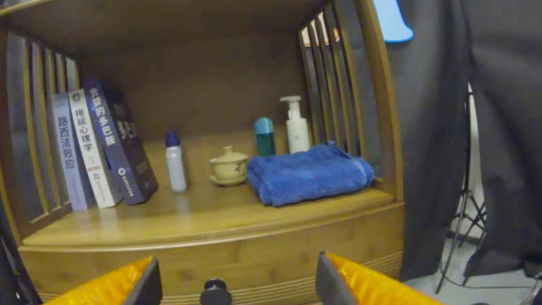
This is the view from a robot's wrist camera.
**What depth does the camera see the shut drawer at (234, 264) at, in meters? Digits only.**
0.359

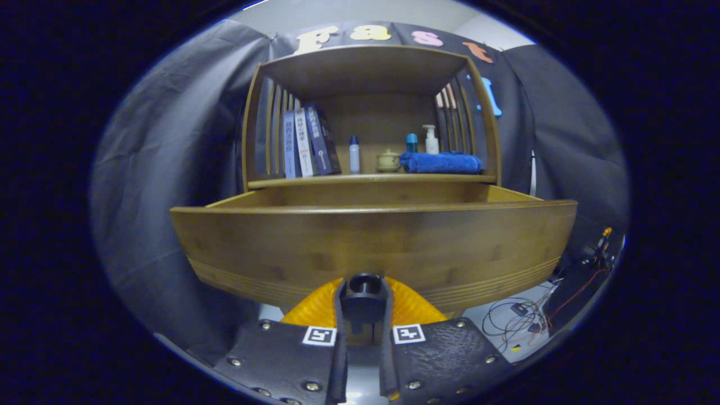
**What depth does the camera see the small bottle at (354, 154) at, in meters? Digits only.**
0.566

